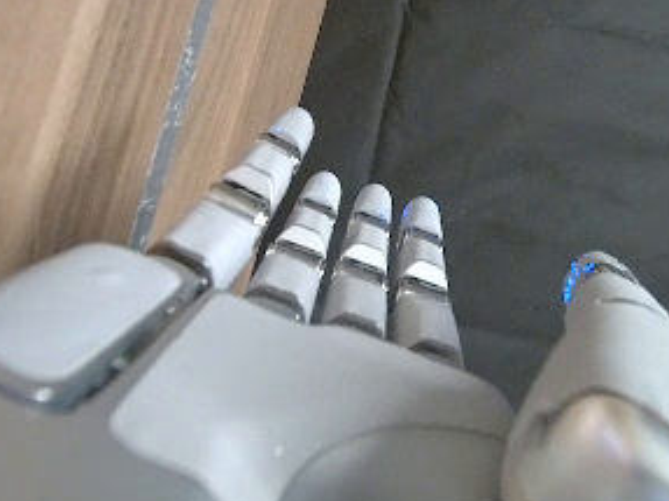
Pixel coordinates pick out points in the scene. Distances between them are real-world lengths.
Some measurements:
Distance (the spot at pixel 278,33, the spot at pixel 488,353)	338 mm.
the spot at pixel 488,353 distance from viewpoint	510 mm.
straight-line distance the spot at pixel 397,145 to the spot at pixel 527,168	132 mm.
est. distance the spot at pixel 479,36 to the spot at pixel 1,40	441 mm.
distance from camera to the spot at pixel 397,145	503 mm.
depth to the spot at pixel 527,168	494 mm.
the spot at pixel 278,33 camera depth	375 mm.
